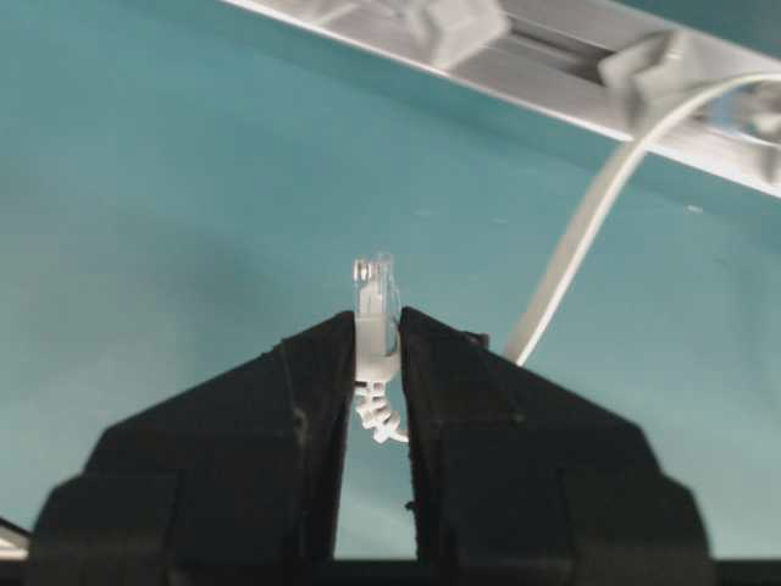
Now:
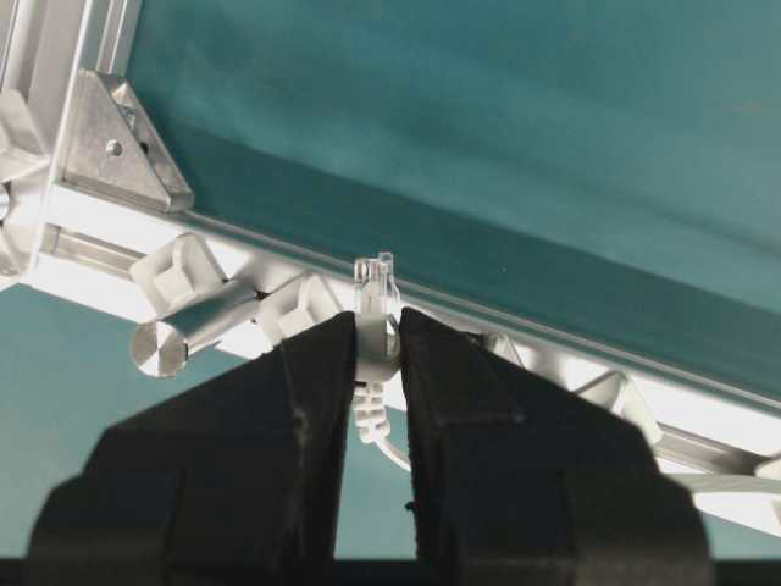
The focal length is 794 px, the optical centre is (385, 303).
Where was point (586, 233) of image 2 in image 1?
out of view
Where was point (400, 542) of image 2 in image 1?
[277, 196]
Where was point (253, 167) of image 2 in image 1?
out of view
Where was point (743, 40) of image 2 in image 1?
out of view
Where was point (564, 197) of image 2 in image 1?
out of view
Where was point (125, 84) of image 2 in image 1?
out of view
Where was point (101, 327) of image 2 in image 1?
out of view
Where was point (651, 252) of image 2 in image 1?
out of view
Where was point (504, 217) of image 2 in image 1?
out of view
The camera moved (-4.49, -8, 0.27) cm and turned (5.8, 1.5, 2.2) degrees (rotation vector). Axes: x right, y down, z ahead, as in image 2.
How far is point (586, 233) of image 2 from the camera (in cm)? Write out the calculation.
Match in image 1: out of view, so can't triangulate
Depth ≈ 22.0 cm
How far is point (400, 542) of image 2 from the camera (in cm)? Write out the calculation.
Match in image 1: (277, 196)
Lens distortion: small
With the camera's turn undone = (277, 196) rotated by (-5.8, -1.5, -2.2) degrees = (254, 281)
Disparity in y = 281 − 542 = -261 px
Pixels from centre = 281 − 303 = -22 px
Depth = (focal length × move down − pixels from centre × move ahead) / disparity = (794 × (-8) − (-22) × 0.27) / (-261) = (-6352 − (-5.94)) / (-261) = -6346.06 / (-261) = 24.3 cm
